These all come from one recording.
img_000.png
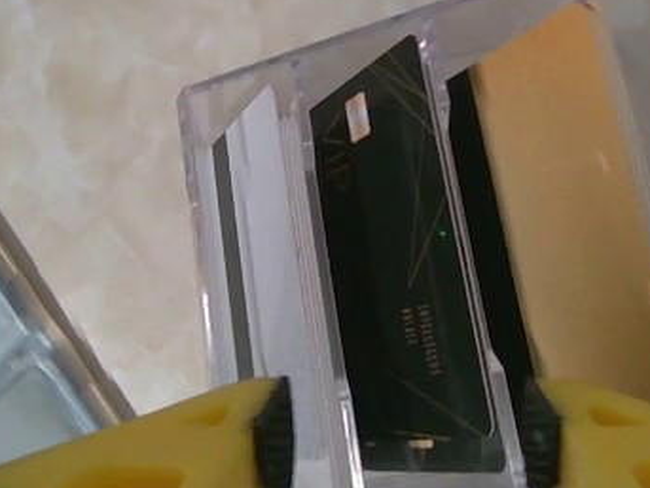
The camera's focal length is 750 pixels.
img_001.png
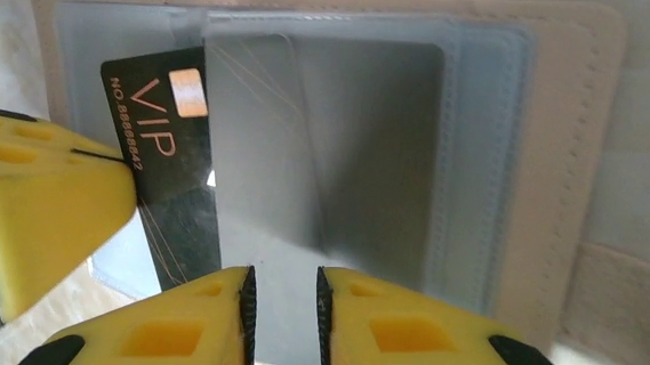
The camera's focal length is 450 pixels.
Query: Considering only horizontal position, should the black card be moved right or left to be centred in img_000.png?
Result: left
